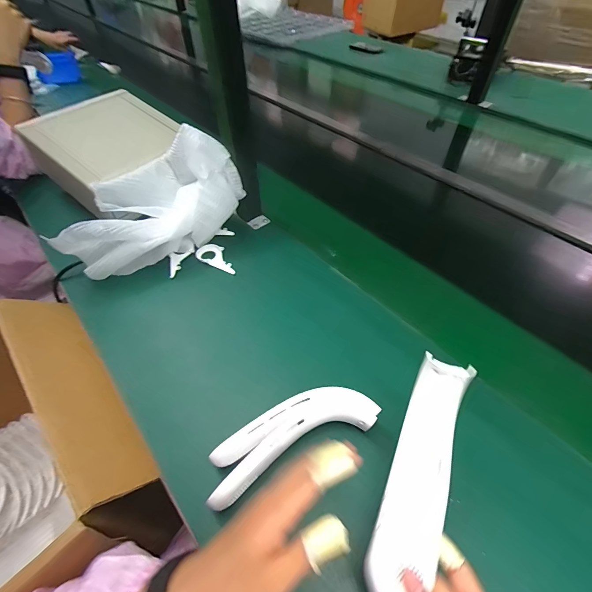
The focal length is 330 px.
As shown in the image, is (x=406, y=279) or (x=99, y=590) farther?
(x=406, y=279)

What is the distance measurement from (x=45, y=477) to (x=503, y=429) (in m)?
0.747

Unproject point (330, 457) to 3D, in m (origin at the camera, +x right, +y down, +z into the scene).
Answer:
(0.029, 0.139, 0.279)

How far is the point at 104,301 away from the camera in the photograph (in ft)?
1.798

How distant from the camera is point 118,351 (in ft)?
1.680

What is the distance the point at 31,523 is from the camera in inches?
21.92

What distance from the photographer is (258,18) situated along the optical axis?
1573 millimetres

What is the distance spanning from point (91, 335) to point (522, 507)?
62.5cm

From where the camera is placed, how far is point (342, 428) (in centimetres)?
40.9

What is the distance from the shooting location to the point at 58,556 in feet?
1.006

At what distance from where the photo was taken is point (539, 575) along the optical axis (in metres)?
0.318

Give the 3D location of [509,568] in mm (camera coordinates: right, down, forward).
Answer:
(214, 273, 327)

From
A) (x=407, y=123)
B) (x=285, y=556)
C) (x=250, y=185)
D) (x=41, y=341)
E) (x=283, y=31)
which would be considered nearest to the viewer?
(x=285, y=556)

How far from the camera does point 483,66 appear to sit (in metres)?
0.934

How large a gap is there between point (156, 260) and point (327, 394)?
406mm

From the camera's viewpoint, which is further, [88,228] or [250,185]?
[250,185]

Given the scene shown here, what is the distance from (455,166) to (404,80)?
82.1cm

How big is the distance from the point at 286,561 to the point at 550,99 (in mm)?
1602

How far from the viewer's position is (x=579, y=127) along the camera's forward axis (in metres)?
1.192

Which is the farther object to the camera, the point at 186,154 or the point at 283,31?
the point at 283,31

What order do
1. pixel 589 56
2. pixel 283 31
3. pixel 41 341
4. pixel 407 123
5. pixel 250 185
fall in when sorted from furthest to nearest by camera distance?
pixel 407 123, pixel 283 31, pixel 589 56, pixel 41 341, pixel 250 185

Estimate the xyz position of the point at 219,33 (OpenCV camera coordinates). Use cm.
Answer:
(-10.2, -34.9, 43.3)

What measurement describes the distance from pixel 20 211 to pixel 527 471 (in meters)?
1.097
